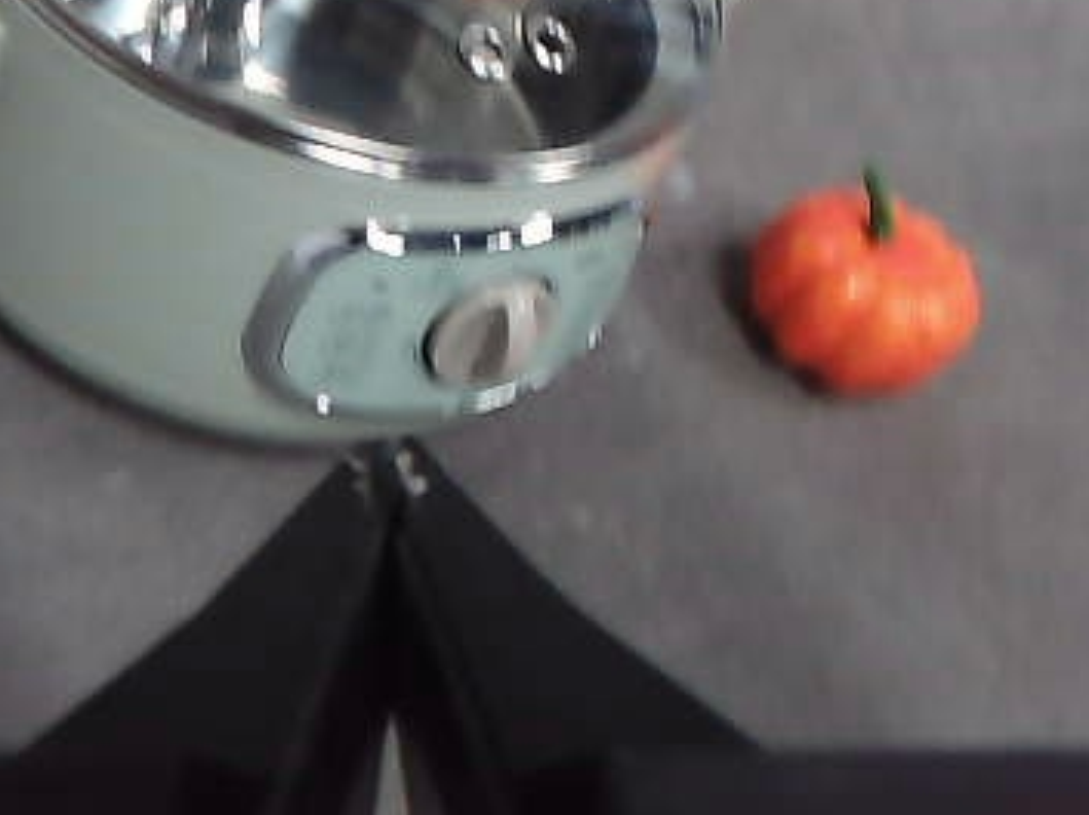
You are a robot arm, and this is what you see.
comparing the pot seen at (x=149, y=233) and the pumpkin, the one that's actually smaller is the pumpkin.
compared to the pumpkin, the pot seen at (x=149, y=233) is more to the left in this shot.
